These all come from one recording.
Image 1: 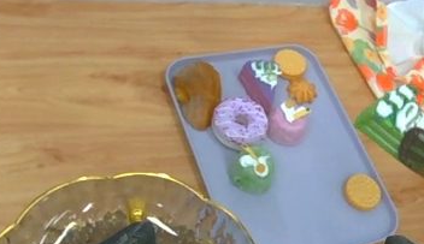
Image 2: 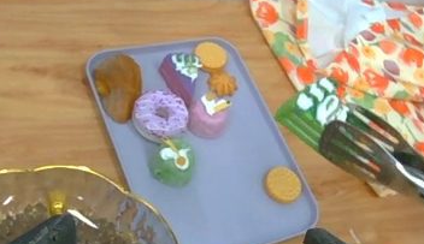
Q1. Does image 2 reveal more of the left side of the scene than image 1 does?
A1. No

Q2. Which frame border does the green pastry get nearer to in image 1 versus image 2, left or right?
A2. Right

